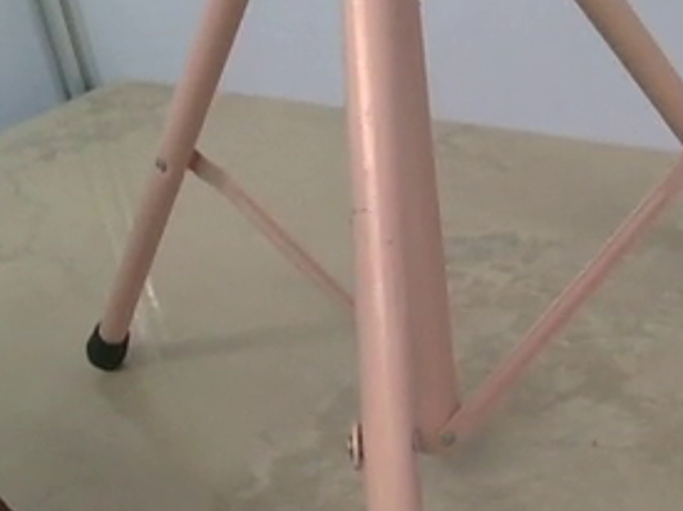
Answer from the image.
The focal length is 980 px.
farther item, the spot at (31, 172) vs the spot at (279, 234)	spot at (31, 172)
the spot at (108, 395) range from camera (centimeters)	48.3
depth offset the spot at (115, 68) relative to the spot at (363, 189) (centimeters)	71.3
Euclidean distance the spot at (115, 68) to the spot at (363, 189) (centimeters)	76.0
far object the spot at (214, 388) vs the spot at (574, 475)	spot at (214, 388)
